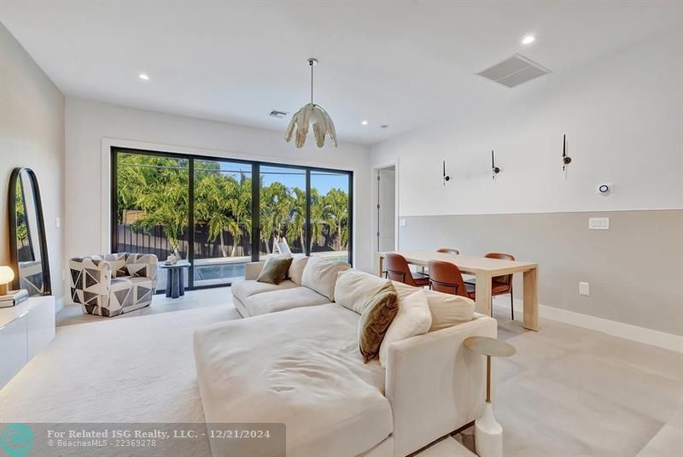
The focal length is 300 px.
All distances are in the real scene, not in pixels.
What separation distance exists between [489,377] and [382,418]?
69 centimetres

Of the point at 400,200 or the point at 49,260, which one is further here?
the point at 400,200

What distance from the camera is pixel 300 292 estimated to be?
3.00 metres

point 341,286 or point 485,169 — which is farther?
point 485,169

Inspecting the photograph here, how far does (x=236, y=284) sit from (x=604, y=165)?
170 inches

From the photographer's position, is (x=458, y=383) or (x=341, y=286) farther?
(x=341, y=286)

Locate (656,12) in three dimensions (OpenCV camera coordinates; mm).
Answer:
(2597, -1783, 2441)

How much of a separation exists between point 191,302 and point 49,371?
1960mm

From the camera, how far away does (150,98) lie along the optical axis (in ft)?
13.4

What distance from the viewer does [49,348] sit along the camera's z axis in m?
2.67

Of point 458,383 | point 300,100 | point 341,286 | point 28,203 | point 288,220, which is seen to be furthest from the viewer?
point 288,220

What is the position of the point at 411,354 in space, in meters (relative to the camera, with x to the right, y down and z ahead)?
(0.33, 0.59, 1.39)

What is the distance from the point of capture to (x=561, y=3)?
7.63ft

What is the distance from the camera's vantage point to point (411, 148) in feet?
18.4

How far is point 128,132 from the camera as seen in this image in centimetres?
439

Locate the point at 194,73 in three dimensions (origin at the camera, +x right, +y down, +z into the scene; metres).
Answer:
(-1.69, -1.79, 3.40)

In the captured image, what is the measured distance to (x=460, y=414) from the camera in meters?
1.60

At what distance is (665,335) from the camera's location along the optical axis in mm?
2758

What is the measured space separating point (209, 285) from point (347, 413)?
4570 millimetres

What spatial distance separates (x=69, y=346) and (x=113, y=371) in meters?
0.86

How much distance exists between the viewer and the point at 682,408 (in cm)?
187

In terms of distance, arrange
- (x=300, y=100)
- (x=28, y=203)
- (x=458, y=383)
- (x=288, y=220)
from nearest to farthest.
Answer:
1. (x=458, y=383)
2. (x=28, y=203)
3. (x=300, y=100)
4. (x=288, y=220)

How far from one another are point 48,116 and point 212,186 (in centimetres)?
210
